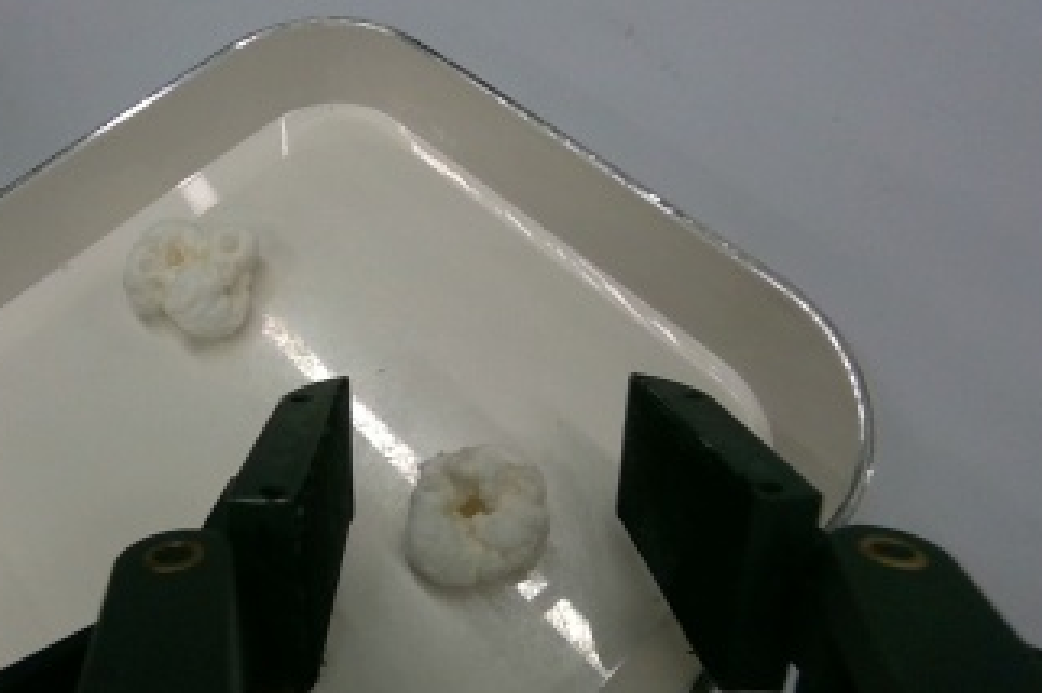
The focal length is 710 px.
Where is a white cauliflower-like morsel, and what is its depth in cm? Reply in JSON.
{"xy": [480, 516], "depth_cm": 10.7}
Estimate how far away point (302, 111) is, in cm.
16.6
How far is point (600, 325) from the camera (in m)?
0.133
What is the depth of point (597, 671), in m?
0.105
